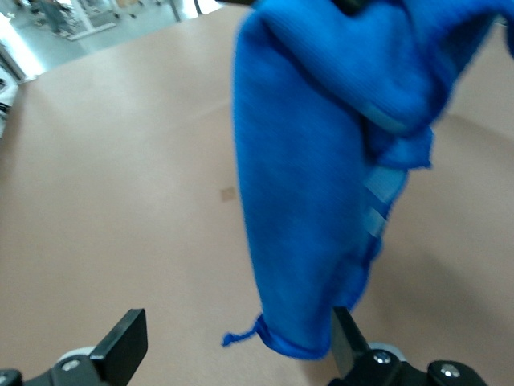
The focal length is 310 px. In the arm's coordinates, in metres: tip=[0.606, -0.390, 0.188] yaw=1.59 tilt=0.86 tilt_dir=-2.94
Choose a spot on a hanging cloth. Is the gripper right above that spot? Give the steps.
Hanging cloth: pixel (321, 185)
Spot straight below the gripper: below the picture
Gap right in the picture ≈ 0.053 m
Gap up in the picture ≈ 0.044 m
Picture right, in the arm's axes = (cos(yaw), sin(yaw)) = (cos(1.59), sin(1.59)) = (-0.019, 1.000)
Picture up, in the arm's axes = (-sin(yaw), cos(yaw)) = (-1.000, -0.019)
Move = gap right · picture right + gap up · picture up = 0.053 · (-0.019, 1.000) + 0.044 · (-1.000, -0.019) = (-0.045, 0.052) m
Target = tip + move = (0.606, -0.390) + (-0.045, 0.052) = (0.561, -0.338) m
Distance to move = √((-0.045)² + 0.052²) = 0.069 m
Lined up (within 0.02 m)? 0.069 ≥ 0.02, so no
